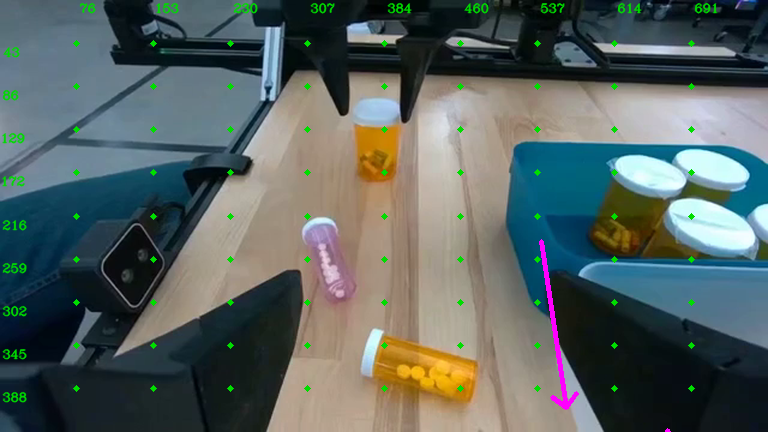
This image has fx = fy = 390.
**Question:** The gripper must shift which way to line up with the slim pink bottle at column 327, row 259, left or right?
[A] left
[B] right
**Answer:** A

